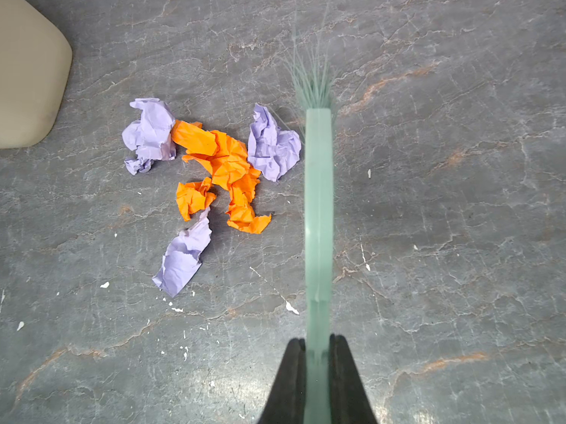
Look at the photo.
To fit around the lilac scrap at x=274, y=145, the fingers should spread 63 millimeters.
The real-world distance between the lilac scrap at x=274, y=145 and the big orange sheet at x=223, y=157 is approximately 64 millimeters.
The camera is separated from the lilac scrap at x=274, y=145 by 275 millimeters.
